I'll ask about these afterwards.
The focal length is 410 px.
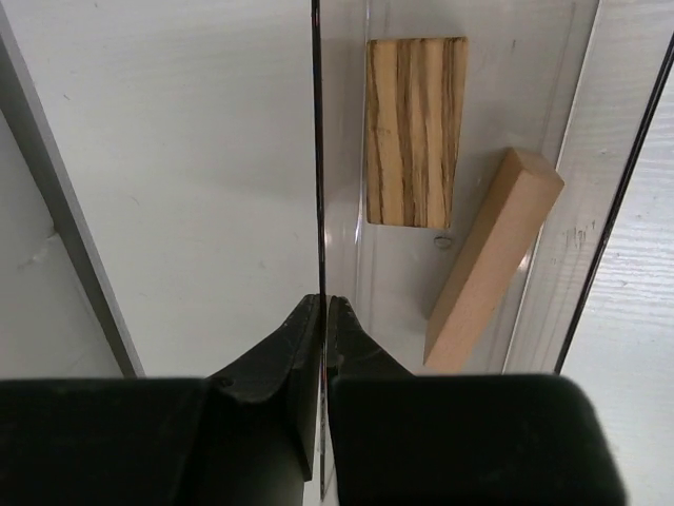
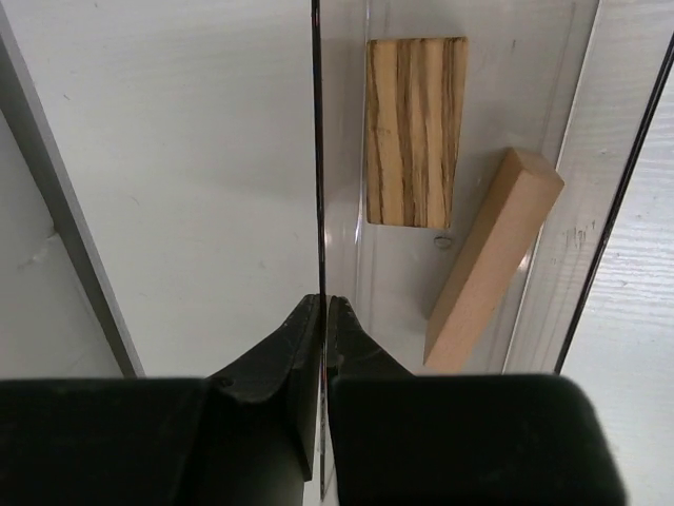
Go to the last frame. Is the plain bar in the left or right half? right
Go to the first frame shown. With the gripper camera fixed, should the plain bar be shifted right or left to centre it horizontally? left
